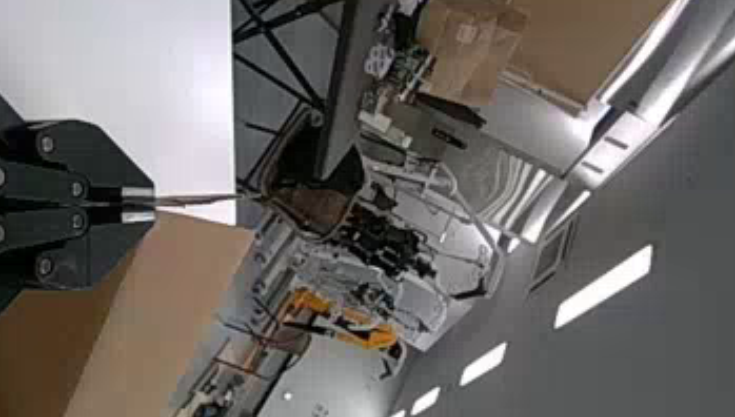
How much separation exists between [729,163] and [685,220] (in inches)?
17.66

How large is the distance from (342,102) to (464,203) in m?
2.580

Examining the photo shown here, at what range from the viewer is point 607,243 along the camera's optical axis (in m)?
4.244

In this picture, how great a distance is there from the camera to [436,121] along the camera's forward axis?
4.606 meters

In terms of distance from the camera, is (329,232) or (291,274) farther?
(291,274)

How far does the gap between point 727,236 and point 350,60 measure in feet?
9.022

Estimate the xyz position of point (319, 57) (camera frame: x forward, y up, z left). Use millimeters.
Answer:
(2852, 952, 310)

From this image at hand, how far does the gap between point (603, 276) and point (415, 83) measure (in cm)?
320.6

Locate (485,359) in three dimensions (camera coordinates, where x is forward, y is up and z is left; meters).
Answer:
(5.750, -1.867, -1.446)

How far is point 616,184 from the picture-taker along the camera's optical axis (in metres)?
4.748

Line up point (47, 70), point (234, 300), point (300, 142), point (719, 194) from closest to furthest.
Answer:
point (47, 70) → point (300, 142) → point (719, 194) → point (234, 300)

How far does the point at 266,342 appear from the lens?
4.409m

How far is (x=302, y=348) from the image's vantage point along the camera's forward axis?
4.600m

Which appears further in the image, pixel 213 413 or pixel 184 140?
pixel 213 413

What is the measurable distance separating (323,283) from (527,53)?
131.23 inches

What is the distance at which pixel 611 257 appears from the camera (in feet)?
13.277

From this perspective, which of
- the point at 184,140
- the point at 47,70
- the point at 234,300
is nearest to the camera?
the point at 47,70

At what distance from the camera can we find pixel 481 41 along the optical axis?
1542 millimetres

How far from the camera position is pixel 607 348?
3.373 m

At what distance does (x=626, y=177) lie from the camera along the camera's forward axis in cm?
458.0

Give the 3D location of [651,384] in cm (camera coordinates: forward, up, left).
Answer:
(273.8, -102.0, -163.8)

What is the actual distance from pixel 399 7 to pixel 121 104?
3.326 ft

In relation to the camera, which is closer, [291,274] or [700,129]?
[700,129]
